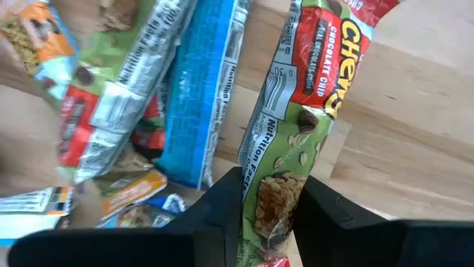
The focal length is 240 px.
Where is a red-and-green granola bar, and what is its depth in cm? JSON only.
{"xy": [297, 111], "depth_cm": 8.3}
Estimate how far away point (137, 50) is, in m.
0.099
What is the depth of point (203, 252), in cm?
4.0
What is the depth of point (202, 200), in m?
0.072
